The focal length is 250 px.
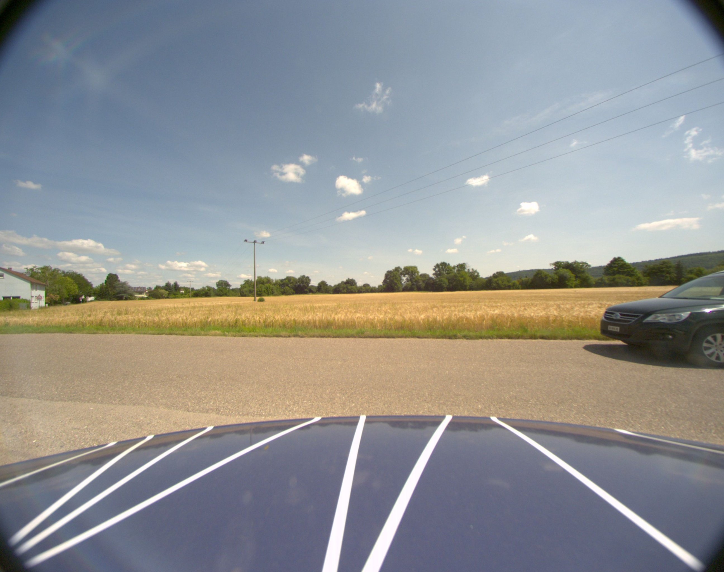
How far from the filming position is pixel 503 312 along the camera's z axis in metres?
10.2

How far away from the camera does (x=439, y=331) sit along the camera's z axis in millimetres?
8740

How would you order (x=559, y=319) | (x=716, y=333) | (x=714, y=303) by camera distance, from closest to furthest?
(x=716, y=333), (x=714, y=303), (x=559, y=319)

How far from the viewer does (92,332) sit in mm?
11083

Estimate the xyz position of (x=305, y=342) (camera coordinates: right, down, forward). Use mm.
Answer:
(-1848, 1709, 8126)

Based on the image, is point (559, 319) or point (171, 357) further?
point (559, 319)

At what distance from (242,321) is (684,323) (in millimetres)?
12493

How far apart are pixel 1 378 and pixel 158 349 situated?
2.60m

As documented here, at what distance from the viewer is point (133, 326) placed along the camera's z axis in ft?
39.5

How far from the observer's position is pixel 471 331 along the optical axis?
28.5ft

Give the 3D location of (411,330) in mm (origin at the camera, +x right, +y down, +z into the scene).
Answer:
(1687, 1476, 9038)

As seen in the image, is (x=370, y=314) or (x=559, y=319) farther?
(x=370, y=314)

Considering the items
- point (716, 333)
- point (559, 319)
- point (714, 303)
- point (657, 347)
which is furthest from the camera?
point (559, 319)

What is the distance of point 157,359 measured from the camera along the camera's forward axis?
6.20 meters

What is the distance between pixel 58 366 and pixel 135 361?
173 centimetres

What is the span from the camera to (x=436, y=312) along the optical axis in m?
11.3

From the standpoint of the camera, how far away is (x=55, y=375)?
5.27 meters

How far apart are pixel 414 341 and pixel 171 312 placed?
15.2 meters

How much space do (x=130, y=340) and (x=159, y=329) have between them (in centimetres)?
308

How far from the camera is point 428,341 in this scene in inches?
290

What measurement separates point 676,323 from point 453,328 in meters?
4.99

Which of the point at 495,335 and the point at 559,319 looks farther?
the point at 559,319

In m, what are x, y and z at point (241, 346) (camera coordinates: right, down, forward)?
(-3.64, 1.71, 7.57)
